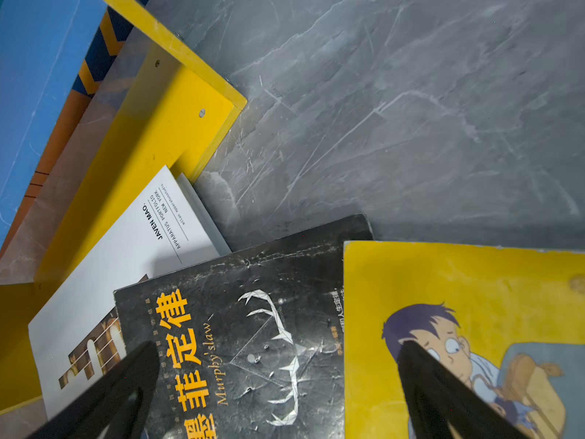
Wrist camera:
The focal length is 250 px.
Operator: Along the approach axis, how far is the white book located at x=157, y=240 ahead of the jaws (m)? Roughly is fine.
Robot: 0.15 metres forward.
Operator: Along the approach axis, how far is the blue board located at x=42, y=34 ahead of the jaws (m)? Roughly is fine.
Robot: 0.14 metres forward.
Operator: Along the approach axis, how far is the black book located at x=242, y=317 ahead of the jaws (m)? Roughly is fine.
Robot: 0.07 metres forward.
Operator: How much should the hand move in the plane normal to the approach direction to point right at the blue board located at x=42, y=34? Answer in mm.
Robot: The in-plane displacement from the gripper axis to the blue board located at x=42, y=34 amounts to 160 millimetres left and 114 millimetres up.
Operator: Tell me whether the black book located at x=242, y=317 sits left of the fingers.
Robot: Yes
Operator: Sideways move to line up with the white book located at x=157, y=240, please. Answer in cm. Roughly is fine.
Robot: 12 centimetres left, roughly.
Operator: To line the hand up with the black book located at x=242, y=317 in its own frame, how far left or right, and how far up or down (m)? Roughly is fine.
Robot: It's 0.02 metres left and 0.06 metres down in the gripper's frame.
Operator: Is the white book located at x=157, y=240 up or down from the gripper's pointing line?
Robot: For pointing at the white book located at x=157, y=240, the required vertical shift in the end effector's frame is down.
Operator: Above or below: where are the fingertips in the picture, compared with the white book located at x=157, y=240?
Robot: The fingertips appear below the white book located at x=157, y=240 in the picture.
